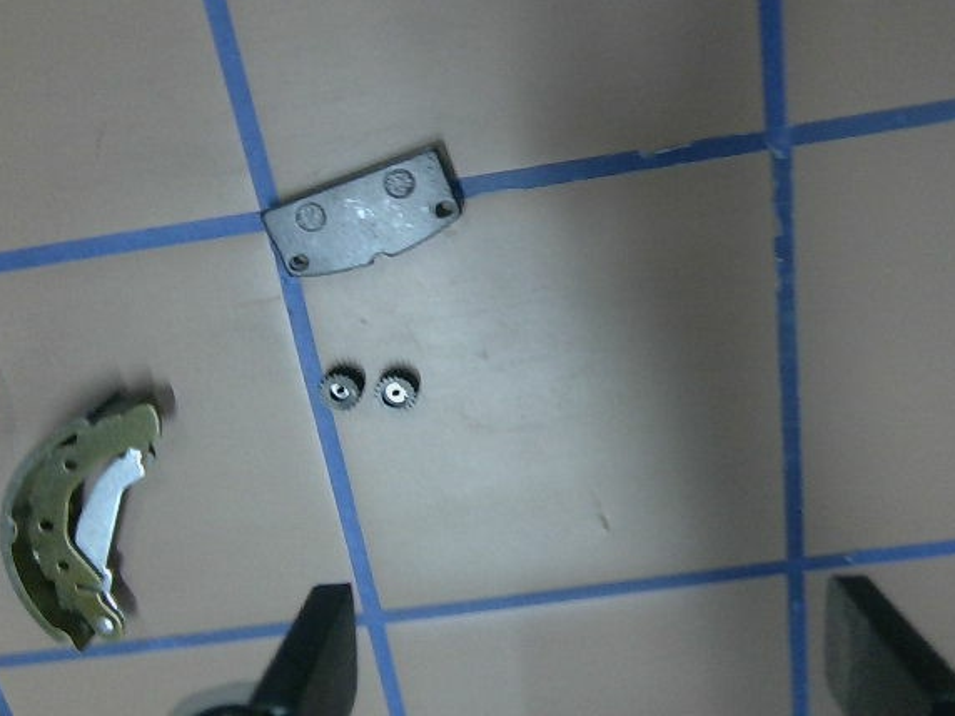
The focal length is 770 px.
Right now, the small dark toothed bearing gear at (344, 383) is 25.2 cm from the gripper tips.
